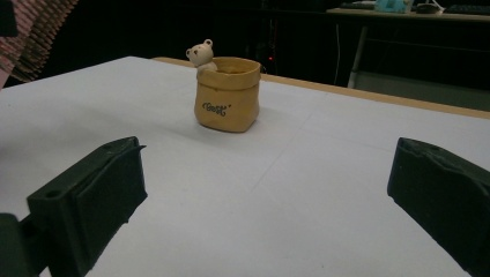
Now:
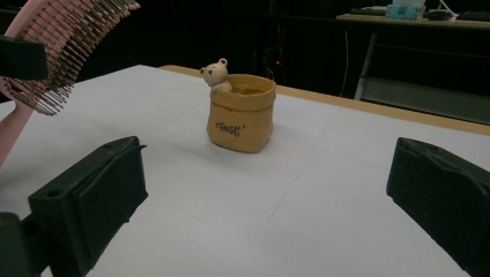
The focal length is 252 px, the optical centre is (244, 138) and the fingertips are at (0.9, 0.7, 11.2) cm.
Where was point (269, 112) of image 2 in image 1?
[255, 92]
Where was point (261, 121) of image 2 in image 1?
[247, 101]
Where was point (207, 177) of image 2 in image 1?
[194, 154]
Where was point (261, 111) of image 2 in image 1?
[246, 90]
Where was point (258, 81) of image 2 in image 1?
[244, 63]
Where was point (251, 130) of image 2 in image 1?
[236, 110]
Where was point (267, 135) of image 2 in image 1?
[253, 116]
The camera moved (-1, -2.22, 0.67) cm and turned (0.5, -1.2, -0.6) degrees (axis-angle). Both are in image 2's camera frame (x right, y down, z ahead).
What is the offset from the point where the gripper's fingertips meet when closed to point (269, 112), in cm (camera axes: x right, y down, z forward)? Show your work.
Same point in image 1: (255, 92)
Lens distortion: small
With the camera's turn undone = (255, 92) rotated by (-0.5, 1.2, 0.6) degrees = (261, 94)
Parallax in y = 94 − 112 = -18 px
Pixels from centre = 94 − 138 = -44 px
Depth = (focal length × move down − pixels from centre × move ahead) / parallax = (252 × (-2.22) − (-44) × 0.67) / (-18) = (-559.44 − (-29.48)) / (-18) = -529.96 / (-18) = 29.4 cm
Right of the camera = (x − centre x) × depth / focal length = (269 − 244) × 29.4 / 252 = 2.9 cm
Down from the camera = (y − centre y) × depth / focal length = (112 − 138) × 29.4 / 252 = -3.0 cm
From the fingertips = (right, down, depth) − fingertips = (2.9, -3.0, 29.4) − (0.9, 0.7, 11.2) = (2.0, -3.7, 18.2) cm
Would the fingertips close on that exact spot? no
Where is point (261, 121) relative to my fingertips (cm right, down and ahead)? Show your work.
Same point in image 1: (247, 101)
Lens distortion: small
With the camera's turn undone = (247, 101) rotated by (-0.5, 1.2, 0.6) degrees = (253, 103)
Parallax in y = 103 − 121 = -18 px
Pixels from centre = 103 − 138 = -35 px
Depth = (focal length × move down − pixels from centre × move ahead) / parallax = (252 × (-2.22) − (-35) × 0.67) / (-18) = (-559.44 − (-23.45)) / (-18) = -535.99 / (-18) = 29.8 cm
Right of the camera = (x − centre x) × depth / focal length = (261 − 244) × 29.8 / 252 = 2.0 cm
Down from the camera = (y − centre y) × depth / focal length = (121 − 138) × 29.8 / 252 = -2.0 cm
From the fingertips = (right, down, depth) − fingertips = (2.0, -2.0, 29.8) − (0.9, 0.7, 11.2) = (1.1, -2.7, 18.6) cm
Would the fingertips close on that exact spot? no
